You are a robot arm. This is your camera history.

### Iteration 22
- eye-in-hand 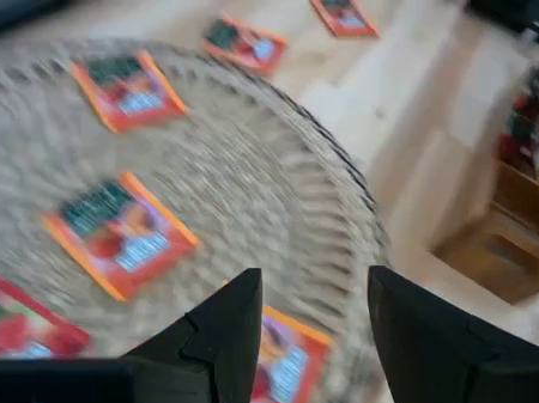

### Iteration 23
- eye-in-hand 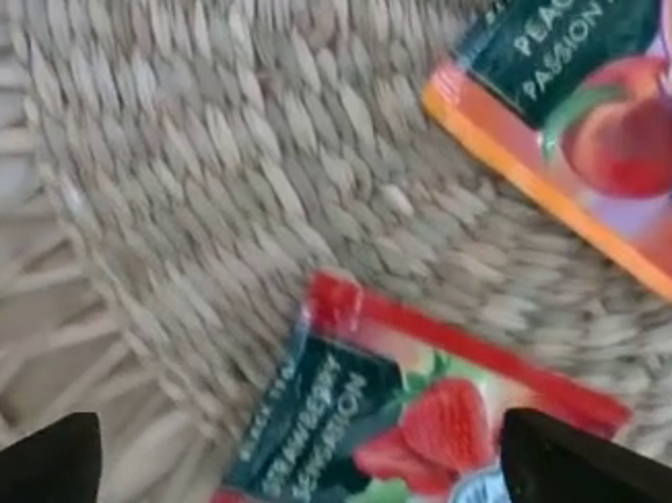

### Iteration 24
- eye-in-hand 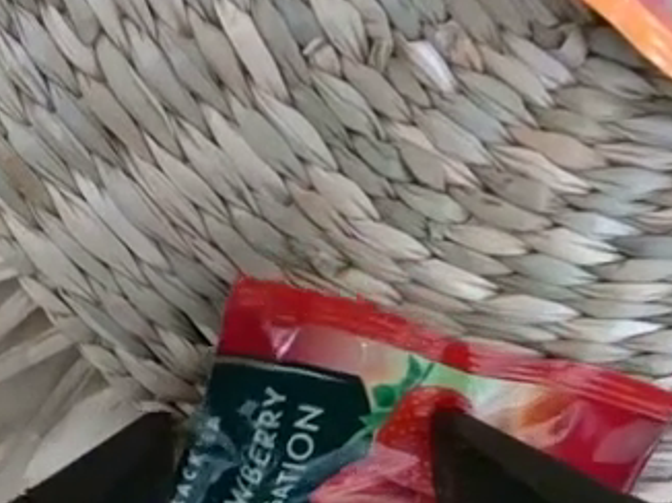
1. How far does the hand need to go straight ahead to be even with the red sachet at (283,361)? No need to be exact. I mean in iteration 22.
Approx. 89 millimetres.
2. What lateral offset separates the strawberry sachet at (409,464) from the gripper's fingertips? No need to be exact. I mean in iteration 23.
Right by 25 millimetres.
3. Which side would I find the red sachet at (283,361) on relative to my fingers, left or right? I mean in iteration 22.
Left.
